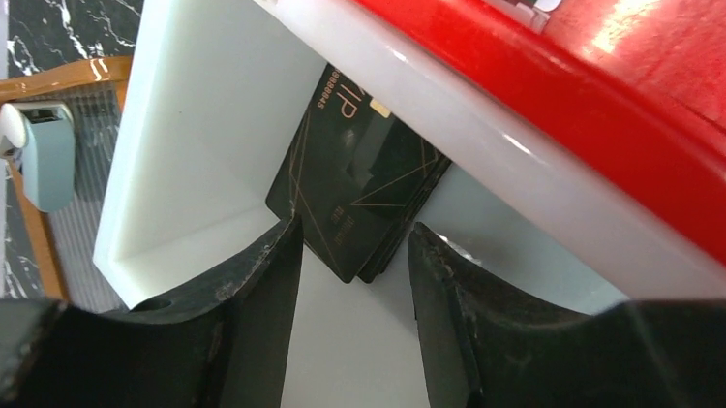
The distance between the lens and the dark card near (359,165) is 16cm.
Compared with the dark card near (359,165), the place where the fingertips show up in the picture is lower.
